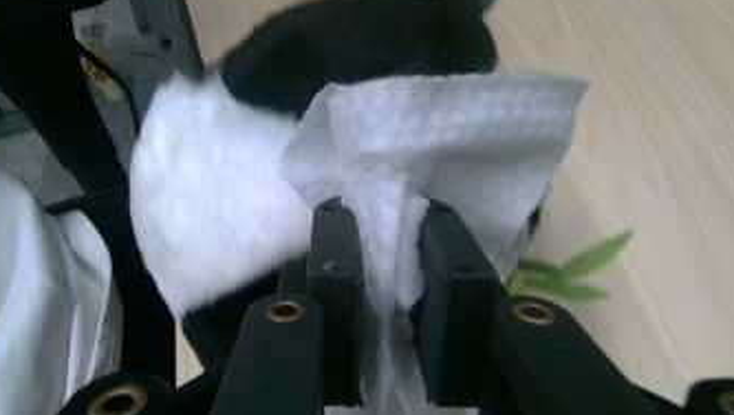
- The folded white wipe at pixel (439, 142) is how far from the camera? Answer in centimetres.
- 9.8 cm
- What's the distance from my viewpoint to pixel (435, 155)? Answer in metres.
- 0.101 m
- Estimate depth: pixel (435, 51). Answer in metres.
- 0.151 m
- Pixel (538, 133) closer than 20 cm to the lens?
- yes
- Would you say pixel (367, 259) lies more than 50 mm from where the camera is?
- yes
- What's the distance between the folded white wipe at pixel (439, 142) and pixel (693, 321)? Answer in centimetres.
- 19.6 cm
